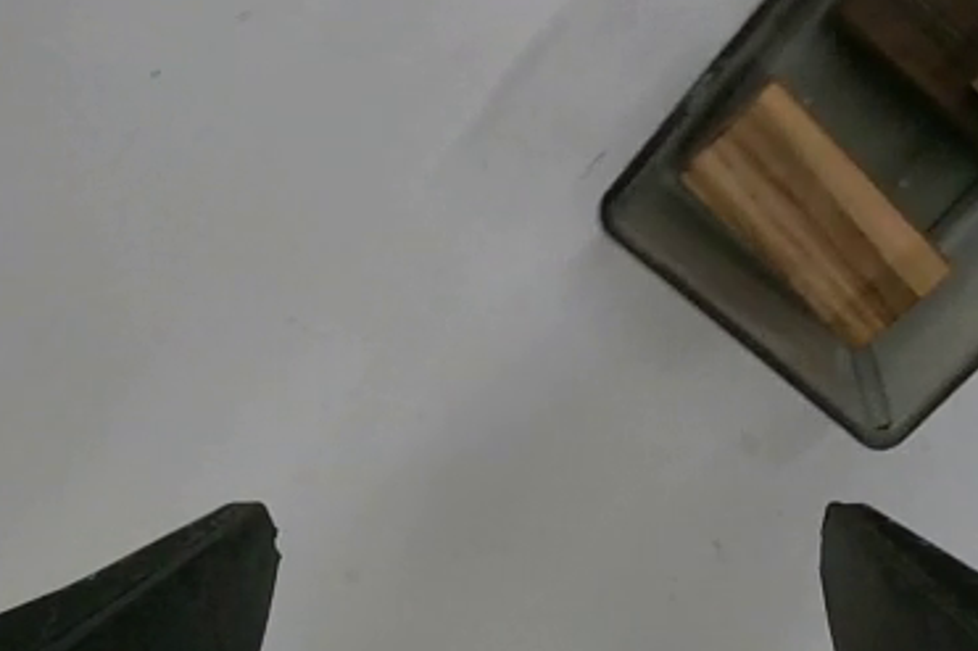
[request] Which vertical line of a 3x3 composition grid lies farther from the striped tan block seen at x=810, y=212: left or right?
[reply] left
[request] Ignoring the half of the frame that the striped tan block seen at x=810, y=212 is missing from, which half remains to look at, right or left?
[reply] right
